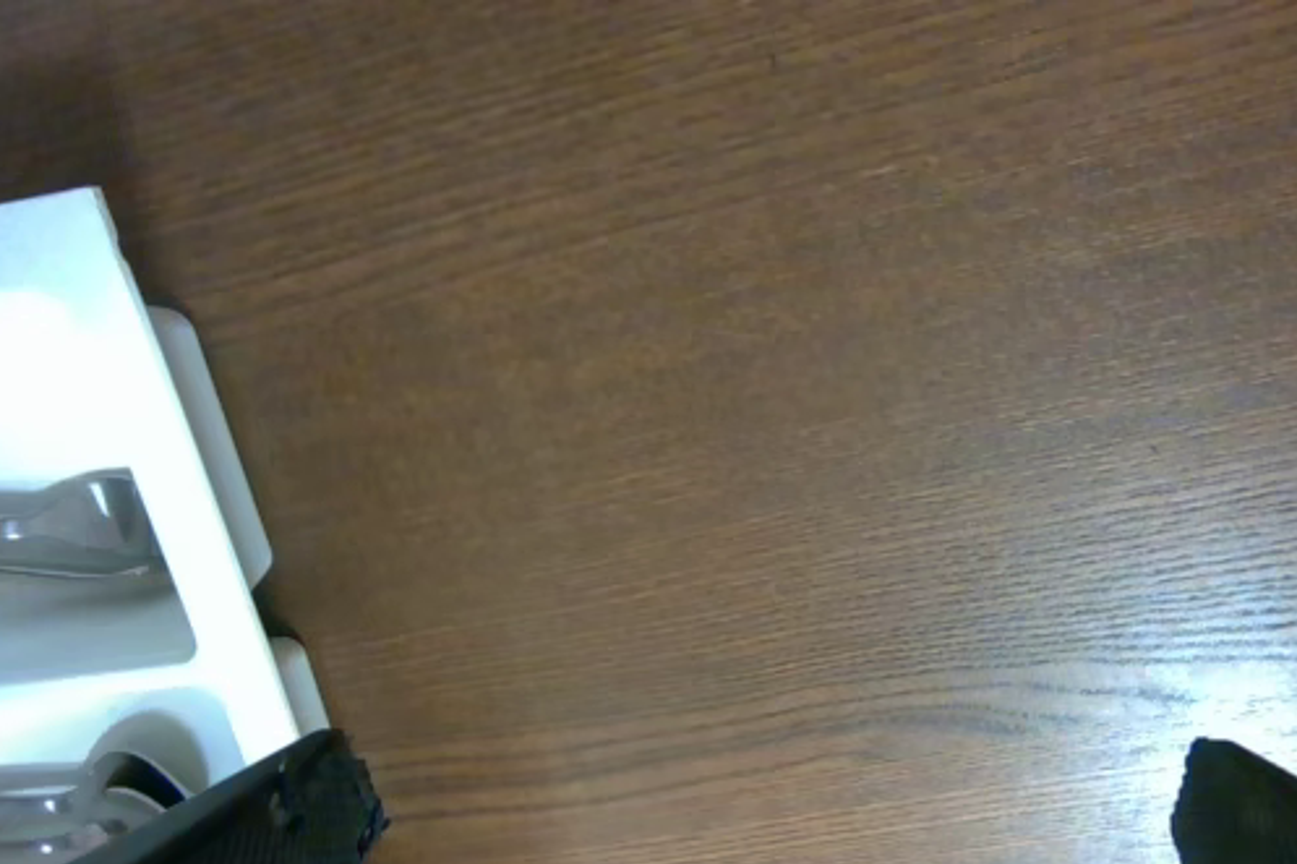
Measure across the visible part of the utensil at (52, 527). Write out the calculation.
Real span ≈ 2.8 cm
Edges: (52, 486), (52, 575)
Span in the image = 575 - 486 = 89 px
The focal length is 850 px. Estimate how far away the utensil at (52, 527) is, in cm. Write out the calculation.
Distance from the camera = focal length * real span / span in the image = 850 * 2.8 / 89 = 26.7 cm
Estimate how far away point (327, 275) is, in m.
0.237
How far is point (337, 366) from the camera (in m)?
0.244
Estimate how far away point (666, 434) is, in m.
0.242
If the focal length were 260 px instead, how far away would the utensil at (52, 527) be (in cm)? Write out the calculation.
Distance from the camera = focal length * real span / span in the image = 260 * 2.8 / 89 = 8.2 cm
